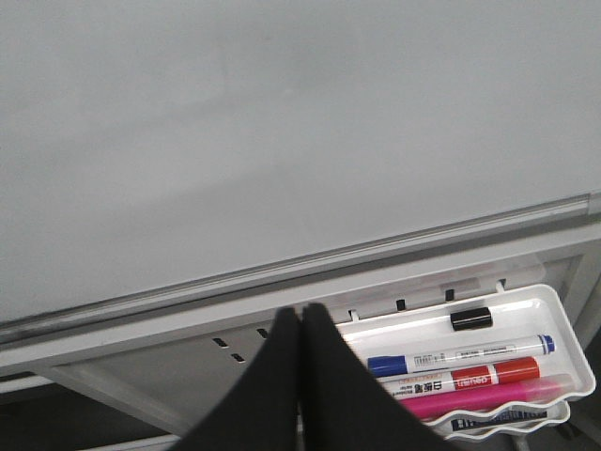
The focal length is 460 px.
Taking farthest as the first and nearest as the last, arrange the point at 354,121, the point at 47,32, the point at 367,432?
the point at 354,121 → the point at 47,32 → the point at 367,432

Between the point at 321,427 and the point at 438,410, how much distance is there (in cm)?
32.2

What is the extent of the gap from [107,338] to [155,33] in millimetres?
263

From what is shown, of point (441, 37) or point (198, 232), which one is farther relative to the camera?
point (198, 232)

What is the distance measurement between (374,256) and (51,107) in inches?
7.61

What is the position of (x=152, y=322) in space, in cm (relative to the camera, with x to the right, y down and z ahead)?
(-11.5, 8.1, 35.2)

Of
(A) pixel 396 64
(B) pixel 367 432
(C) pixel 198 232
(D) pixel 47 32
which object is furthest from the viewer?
(C) pixel 198 232

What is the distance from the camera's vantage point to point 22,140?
0.20 metres

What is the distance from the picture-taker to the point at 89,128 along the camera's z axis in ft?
0.65

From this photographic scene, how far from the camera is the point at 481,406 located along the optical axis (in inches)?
13.61

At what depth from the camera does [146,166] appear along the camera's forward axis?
0.714 ft

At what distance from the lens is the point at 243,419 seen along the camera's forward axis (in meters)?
0.07

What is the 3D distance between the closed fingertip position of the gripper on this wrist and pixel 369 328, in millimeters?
295

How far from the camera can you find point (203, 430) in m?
0.07

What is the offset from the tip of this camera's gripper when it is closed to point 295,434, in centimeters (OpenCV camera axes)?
(-0.2, -0.1, -5.2)

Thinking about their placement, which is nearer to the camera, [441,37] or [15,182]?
[441,37]

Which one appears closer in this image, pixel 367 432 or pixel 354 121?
pixel 367 432

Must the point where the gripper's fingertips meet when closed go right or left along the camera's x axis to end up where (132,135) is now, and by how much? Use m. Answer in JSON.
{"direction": "left", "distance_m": 0.076}

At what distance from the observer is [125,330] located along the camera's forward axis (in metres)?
0.35

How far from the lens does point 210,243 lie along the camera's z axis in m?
0.27

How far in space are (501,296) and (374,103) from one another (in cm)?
24.6

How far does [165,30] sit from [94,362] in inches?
13.01

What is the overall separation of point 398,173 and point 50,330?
268 mm

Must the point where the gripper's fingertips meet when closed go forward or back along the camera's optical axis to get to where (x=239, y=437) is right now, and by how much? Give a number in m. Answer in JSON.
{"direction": "back", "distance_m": 0.054}

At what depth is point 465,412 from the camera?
34.5 centimetres

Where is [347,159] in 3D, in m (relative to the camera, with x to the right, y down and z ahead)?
(0.022, -0.028, 0.229)

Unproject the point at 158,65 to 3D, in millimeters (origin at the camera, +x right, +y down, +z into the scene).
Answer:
(-56, -58, 178)
